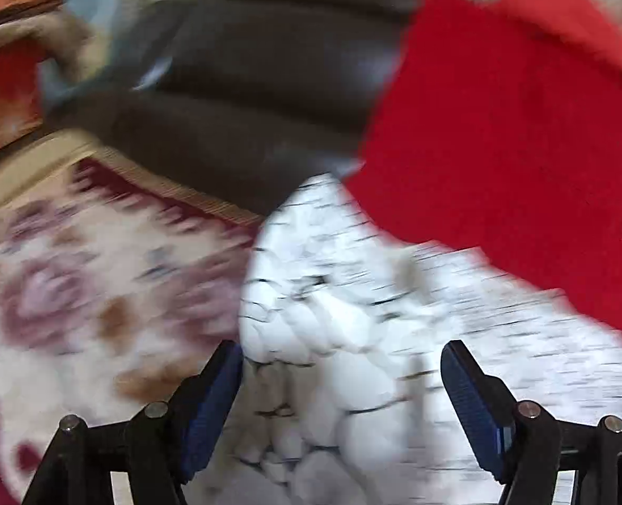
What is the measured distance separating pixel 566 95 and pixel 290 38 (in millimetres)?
517

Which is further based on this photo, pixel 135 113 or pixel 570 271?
pixel 135 113

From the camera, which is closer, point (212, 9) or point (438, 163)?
point (438, 163)

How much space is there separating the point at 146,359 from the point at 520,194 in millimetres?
523

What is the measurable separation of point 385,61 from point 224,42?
32.9cm

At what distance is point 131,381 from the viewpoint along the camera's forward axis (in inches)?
7.86

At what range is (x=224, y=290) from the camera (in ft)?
1.003

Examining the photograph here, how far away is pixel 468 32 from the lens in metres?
0.426

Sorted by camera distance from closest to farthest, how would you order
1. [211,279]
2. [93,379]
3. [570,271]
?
[93,379] < [211,279] < [570,271]

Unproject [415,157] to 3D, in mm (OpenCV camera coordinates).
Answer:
(149, -139, 439)

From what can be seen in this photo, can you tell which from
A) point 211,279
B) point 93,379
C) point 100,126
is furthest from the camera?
point 100,126

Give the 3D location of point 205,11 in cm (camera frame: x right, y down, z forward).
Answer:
(-25.7, -54.8, 55.9)

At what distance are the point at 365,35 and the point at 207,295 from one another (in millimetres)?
491

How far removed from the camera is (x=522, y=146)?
1.372ft

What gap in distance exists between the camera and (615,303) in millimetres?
370

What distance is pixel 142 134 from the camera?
1.691 ft

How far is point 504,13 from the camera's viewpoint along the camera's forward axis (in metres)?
0.413

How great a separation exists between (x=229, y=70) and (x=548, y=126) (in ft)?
1.923

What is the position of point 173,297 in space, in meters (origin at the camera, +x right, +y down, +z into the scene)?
(-0.130, 0.041, 0.283)

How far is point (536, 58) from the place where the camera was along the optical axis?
40.4 cm

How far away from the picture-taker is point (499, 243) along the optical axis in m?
0.419

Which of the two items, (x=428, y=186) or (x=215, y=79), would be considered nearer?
(x=428, y=186)

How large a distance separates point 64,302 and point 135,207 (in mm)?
193
